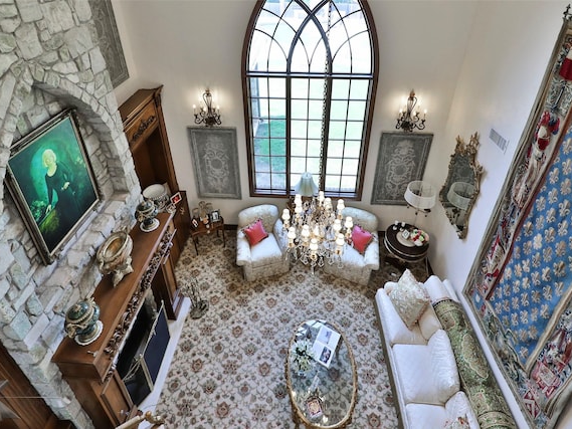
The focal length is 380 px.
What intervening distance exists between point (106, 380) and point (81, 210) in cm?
166

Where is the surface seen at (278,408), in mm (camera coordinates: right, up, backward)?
(-84, -2331, -4532)

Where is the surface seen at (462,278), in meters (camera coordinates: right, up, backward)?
(2.36, -0.86, -5.03)

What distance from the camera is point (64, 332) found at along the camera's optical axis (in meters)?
3.37

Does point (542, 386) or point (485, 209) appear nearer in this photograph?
point (542, 386)

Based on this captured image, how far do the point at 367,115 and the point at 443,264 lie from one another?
2.56m

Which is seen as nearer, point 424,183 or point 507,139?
point 507,139

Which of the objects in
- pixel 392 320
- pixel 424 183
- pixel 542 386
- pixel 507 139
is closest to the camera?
pixel 542 386

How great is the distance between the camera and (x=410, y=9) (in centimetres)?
491

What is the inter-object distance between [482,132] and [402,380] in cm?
314

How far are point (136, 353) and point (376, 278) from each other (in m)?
3.78

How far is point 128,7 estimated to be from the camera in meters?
5.05

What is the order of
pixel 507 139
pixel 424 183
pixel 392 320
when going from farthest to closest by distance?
pixel 424 183 → pixel 392 320 → pixel 507 139

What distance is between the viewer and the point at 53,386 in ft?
10.5

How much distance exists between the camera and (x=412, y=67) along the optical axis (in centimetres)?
533

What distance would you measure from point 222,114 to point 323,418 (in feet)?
14.5

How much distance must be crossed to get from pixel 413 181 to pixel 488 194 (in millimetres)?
1884

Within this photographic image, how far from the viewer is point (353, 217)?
6483 mm

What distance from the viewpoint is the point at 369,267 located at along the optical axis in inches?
233

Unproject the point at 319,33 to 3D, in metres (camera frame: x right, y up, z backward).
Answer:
(0.47, 2.57, -5.36)

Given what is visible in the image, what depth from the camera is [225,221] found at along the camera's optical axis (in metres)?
7.14

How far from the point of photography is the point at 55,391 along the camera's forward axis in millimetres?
3249

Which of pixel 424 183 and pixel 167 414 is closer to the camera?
pixel 167 414
